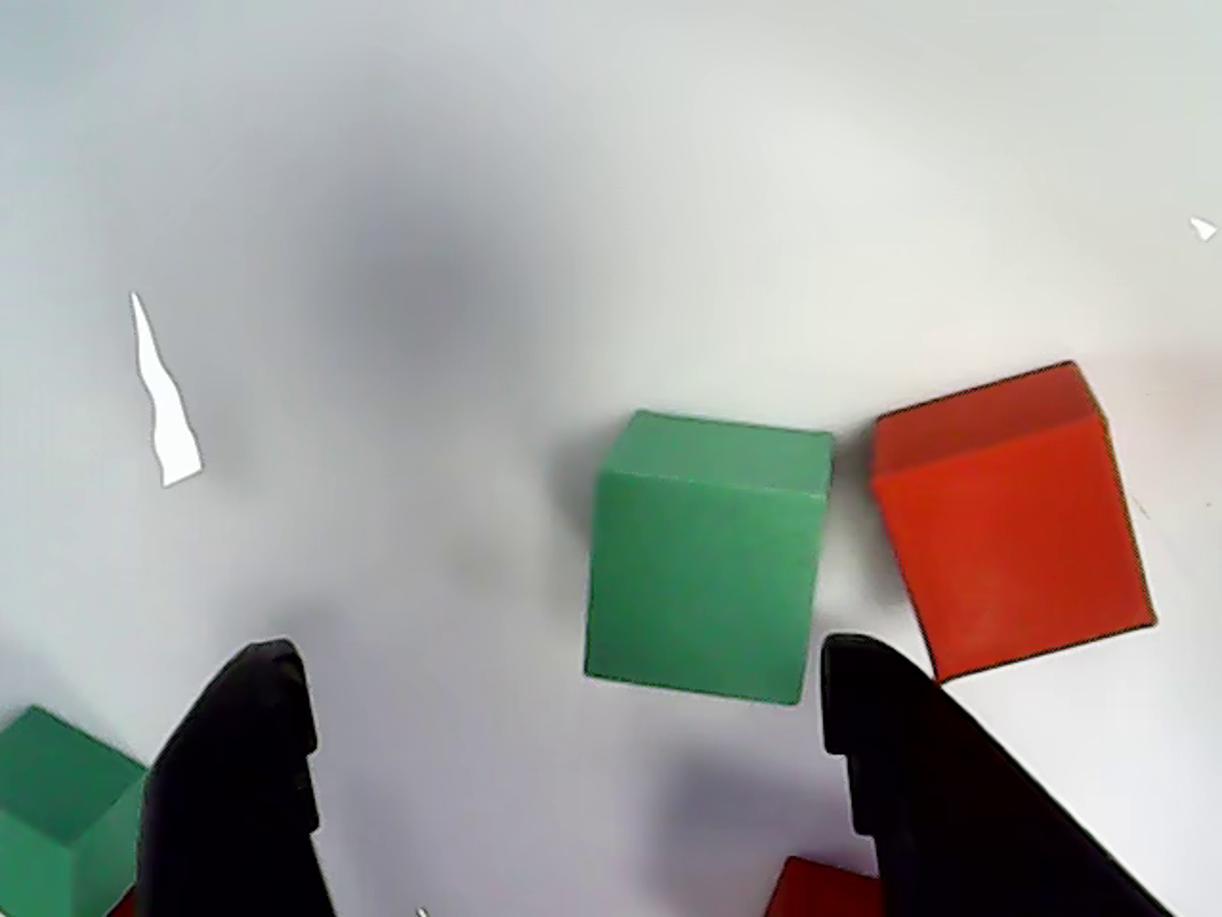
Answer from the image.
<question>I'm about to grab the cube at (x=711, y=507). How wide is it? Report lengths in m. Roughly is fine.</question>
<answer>0.02</answer>
